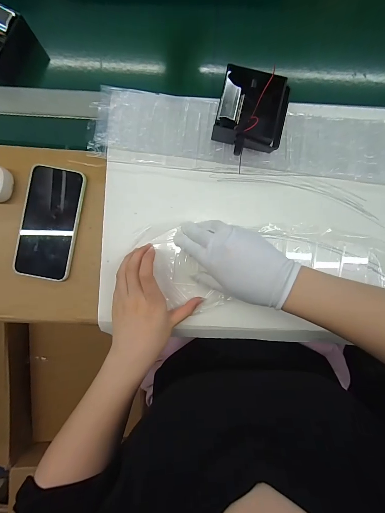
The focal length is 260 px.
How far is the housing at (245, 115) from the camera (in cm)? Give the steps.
Opposite edges: (258, 70), (239, 155)
Physical size parallel to the image plane ≈ 11.9 cm
Apparent size = √((258 - 239)² + (155 - 70)²) = 87 px
Depth = focal length · physical size / apparent size = 260 · 11.9 / 87 = 35.6 cm
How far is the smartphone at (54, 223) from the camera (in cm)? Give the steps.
Opposite edges: (59, 168), (38, 278)
Physical size parallel to the image plane ≈ 15.9 cm
Apparent size = √((59 - 38)² + (278 - 168)²) = 112 px
Depth = focal length · physical size / apparent size = 260 · 15.9 / 112 = 36.9 cm
